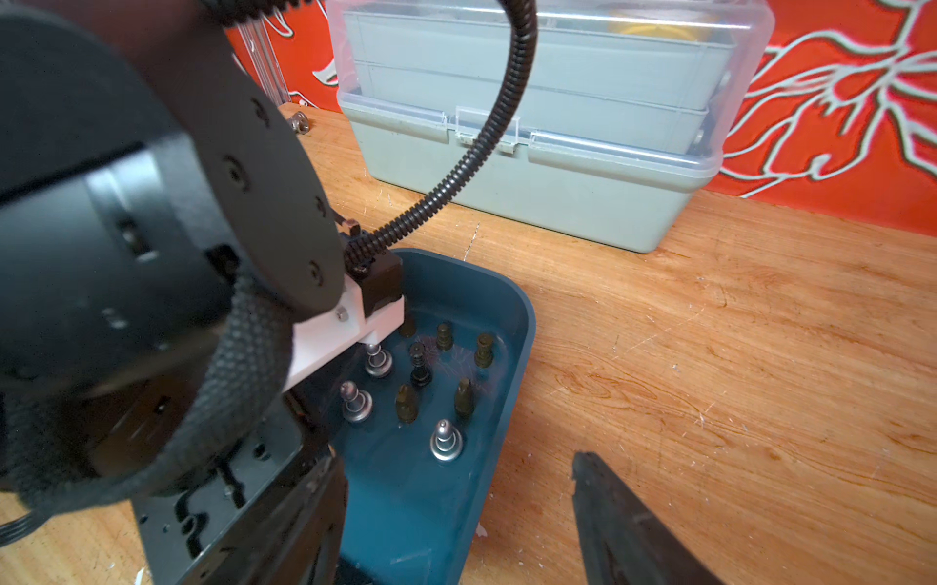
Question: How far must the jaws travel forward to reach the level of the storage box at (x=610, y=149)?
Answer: 26.4 centimetres

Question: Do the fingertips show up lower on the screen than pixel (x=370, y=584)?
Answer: no

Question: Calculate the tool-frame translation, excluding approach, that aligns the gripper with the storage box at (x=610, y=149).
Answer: 13.9 centimetres to the right, 5.7 centimetres up

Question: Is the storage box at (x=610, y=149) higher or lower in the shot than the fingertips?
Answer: higher

